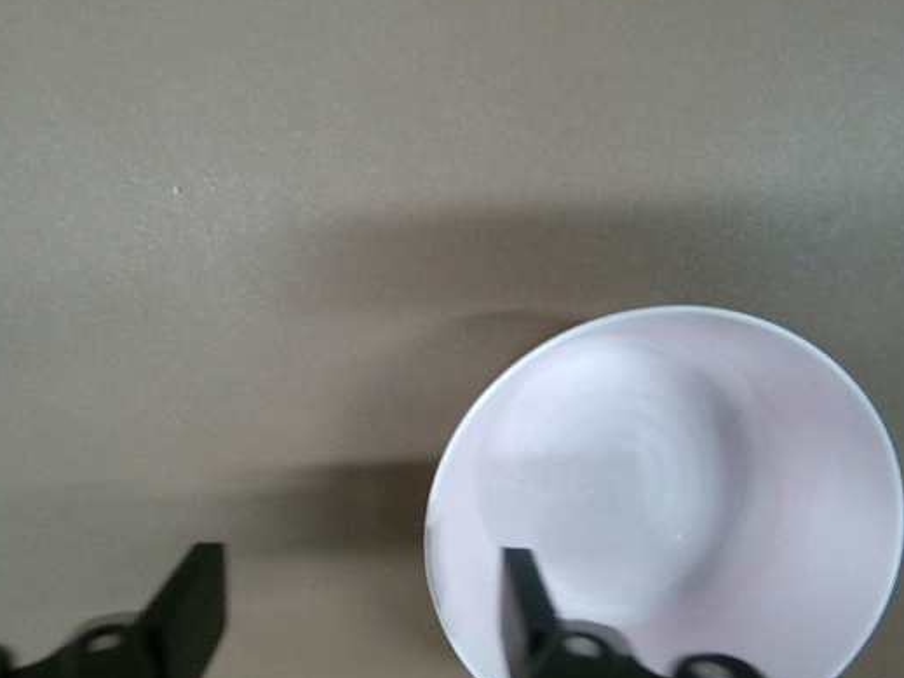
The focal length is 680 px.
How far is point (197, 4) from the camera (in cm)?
19.4
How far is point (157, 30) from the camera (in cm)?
19.5
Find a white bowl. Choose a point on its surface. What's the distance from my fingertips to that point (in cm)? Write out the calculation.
Where the fingertips would meet: pixel (361, 602), depth ≈ 16.4 cm
White bowl: pixel (690, 469), depth ≈ 20.6 cm
Forward = object depth − fingertip depth = 20.6 − 16.4 = 4.2 cm
Right of the fingertips ≈ 9.8 cm
Down from the fingertips ≈ -2.5 cm
Straight-line distance = √(forward² + right² + down²) = √(4.2² + 9.8² + (-2.5)²) = 11.0 cm
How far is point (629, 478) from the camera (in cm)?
20.6
